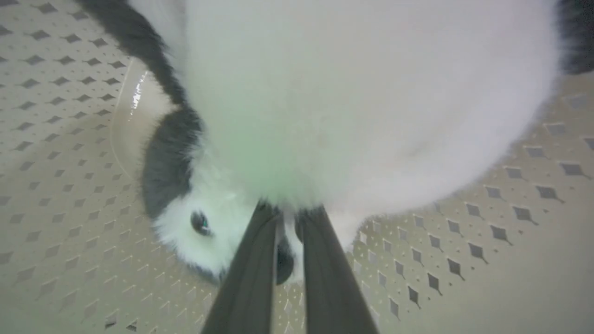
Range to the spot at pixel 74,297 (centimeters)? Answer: The depth is 12.6 cm.
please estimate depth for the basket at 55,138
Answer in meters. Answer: 0.144 m.
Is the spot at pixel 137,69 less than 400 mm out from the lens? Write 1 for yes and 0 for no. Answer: 1
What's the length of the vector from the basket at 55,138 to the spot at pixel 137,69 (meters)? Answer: 0.075 m
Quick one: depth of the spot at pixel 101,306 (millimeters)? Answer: Close to 132 mm.
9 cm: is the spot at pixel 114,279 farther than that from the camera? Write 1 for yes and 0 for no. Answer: 1
